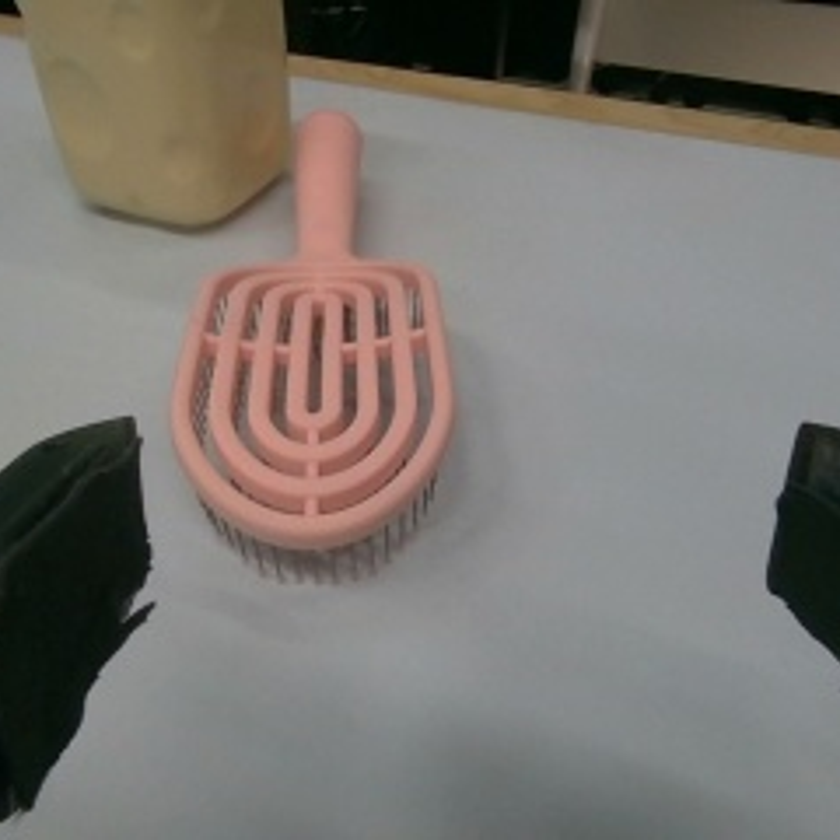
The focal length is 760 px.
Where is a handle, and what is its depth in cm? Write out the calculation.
Location: (327, 169)
Endpoints: (299, 185), (355, 185)
Size in pixels = 355 − 299 = 56 px
Real size ≈ 2.2 cm
Distance = focal length × real size / size in pixels = 760 × 2.2 / 56 = 29.9 cm
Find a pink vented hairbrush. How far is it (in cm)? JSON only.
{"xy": [313, 407], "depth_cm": 20.0}
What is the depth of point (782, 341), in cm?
26.7
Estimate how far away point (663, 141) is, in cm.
39.4
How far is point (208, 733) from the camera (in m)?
0.165
